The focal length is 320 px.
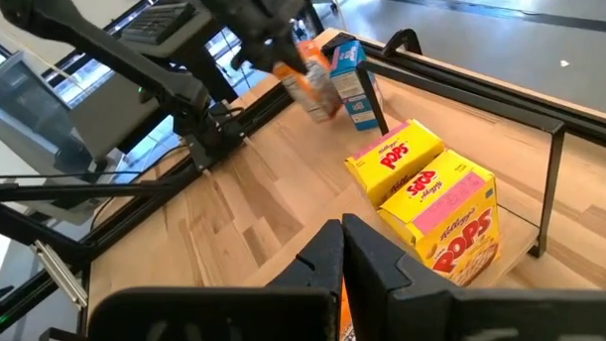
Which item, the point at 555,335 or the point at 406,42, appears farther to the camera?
the point at 406,42

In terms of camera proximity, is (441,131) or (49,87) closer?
(441,131)

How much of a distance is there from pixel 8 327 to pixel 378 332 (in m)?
0.919

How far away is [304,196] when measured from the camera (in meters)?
0.519

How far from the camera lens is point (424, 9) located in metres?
2.496

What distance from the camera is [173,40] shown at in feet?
3.177

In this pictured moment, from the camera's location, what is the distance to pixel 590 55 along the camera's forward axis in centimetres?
152.6

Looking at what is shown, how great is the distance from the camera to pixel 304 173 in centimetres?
55.3

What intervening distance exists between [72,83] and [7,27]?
523 millimetres

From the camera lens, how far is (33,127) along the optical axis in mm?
1588

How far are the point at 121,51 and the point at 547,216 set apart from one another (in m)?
0.642

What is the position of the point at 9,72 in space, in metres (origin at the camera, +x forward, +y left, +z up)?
(1.519, 1.361, 0.452)

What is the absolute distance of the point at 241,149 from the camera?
69.2cm

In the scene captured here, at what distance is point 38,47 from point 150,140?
2.543m

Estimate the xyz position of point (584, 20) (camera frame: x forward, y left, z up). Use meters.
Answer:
(1.682, -1.511, 0.806)

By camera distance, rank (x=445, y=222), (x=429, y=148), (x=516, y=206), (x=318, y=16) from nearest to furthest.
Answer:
1. (x=445, y=222)
2. (x=429, y=148)
3. (x=516, y=206)
4. (x=318, y=16)

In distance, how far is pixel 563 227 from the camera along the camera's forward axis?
1.056 feet

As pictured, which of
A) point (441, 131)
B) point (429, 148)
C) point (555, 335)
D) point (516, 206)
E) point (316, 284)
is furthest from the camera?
point (441, 131)

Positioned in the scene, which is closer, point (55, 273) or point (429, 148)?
point (429, 148)

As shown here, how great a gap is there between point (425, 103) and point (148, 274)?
56.3 cm

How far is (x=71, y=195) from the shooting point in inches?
23.80

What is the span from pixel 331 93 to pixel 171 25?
698mm

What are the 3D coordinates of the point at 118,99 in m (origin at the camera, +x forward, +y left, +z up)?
(1.107, 0.628, 0.241)
